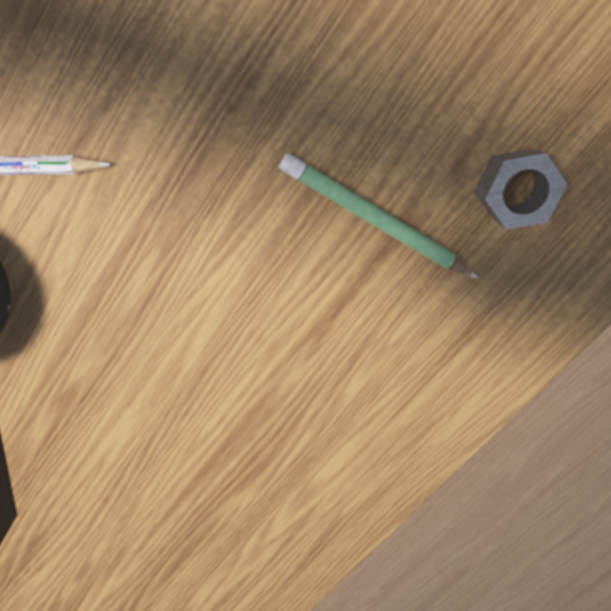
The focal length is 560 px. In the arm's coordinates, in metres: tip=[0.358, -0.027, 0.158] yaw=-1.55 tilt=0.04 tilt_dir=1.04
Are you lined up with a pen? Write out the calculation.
Pen: pixel (372, 214)
Going straight down, the gripper lands at: (298, 214)
Error right in the picture ≈ 0.035 m
Error up in the picture ≈ 0.003 m
Picture right, in the arm's axes = (cos(yaw), sin(yaw)) = (cos(-1.55), sin(-1.55)) = (0.021, -1.000)
Picture up, in the arm's axes = (-sin(yaw), cos(yaw)) = (1.000, 0.021)
Move = error right · picture right + error up · picture up = 0.035 · (0.021, -1.000) + 0.003 · (1.000, 0.021) = (0.004, -0.035) m
New position = tip + move = (0.358, -0.027) + (0.004, -0.035) = (0.362, -0.062) m
Distance to move = √(0.004² + (-0.035)²) = 0.035 m
Lined up (within 0.02 m)? 0.035 ≥ 0.02, so no
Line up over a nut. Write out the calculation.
Nut: pixel (539, 196)
Going straight down, the gripper lands at: (298, 214)
Error right in the picture ≈ 0.112 m
Error up in the picture ≈ 0.014 m
Picture right, in the arm's axes = (cos(yaw), sin(yaw)) = (cos(-1.55), sin(-1.55)) = (0.021, -1.000)
Picture up, in the arm's axes = (-sin(yaw), cos(yaw)) = (1.000, 0.021)
Move = error right · picture right + error up · picture up = 0.112 · (0.021, -1.000) + 0.014 · (1.000, 0.021) = (0.016, -0.112) m
New position = tip + move = (0.358, -0.027) + (0.016, -0.112) = (0.374, -0.139) m
Distance to move = √(0.016² + (-0.112)²) = 0.113 m
Lined up before the move (within 0.02 m)? 0.113 ≥ 0.02, so no
